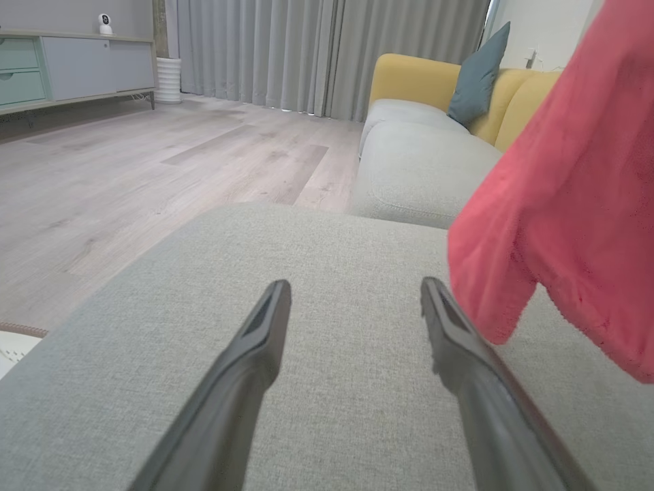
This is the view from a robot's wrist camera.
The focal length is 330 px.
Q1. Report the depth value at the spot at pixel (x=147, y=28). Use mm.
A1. I'd estimate 3007 mm.

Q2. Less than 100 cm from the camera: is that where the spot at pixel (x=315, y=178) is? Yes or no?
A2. no

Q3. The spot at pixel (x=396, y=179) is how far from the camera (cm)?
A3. About 76.0 cm from the camera.

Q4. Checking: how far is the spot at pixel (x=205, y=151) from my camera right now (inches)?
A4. 77.6 in from the camera.

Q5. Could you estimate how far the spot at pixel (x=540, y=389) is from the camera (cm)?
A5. About 23.6 cm from the camera.

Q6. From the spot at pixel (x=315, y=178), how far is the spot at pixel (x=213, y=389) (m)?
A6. Approximately 1.765 m.

